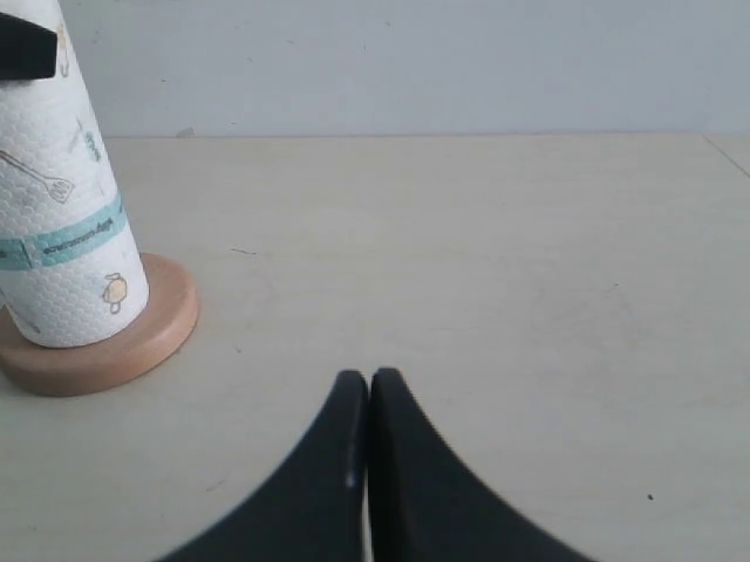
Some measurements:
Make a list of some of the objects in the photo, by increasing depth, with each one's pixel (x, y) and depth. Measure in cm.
- white paper towel roll: [72, 272], 33.2 cm
- brown round wooden base: [169, 317], 38.3 cm

